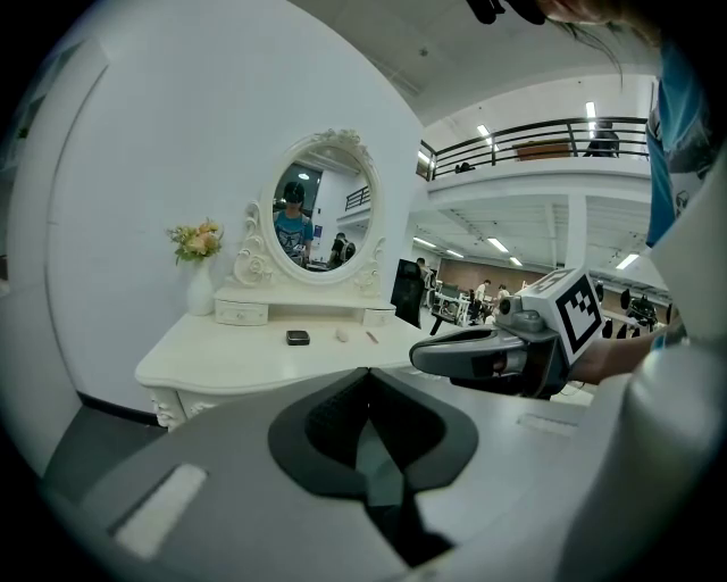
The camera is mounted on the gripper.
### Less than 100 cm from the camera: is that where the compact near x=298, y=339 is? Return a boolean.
true

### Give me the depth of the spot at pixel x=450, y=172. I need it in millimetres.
It's 2663 mm away.

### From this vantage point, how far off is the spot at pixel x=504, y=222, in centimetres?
About 287.1 cm from the camera.

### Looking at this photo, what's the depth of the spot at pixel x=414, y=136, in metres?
Maybe 0.835 m.

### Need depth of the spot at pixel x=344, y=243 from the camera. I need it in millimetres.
Close to 799 mm.

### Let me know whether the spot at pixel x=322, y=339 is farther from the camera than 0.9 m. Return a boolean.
false

